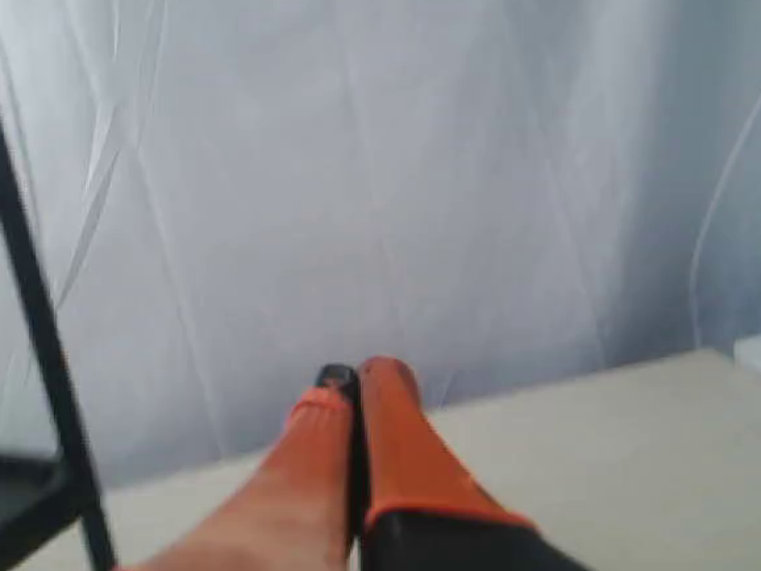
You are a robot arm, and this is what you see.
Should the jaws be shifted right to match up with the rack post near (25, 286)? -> No.
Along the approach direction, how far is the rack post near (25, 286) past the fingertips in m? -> About 0.20 m.
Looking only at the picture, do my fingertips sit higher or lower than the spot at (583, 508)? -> Higher.
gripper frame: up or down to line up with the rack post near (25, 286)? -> Down.
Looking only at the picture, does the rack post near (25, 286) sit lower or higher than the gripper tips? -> Higher.
